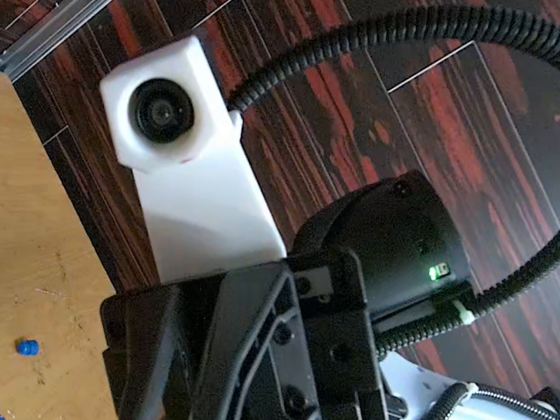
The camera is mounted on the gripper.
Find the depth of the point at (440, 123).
29.5 in

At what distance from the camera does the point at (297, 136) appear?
29.7 in

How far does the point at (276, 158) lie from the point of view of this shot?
29.9 in

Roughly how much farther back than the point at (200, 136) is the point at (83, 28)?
23.6 in

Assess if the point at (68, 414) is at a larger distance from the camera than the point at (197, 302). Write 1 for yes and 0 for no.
1

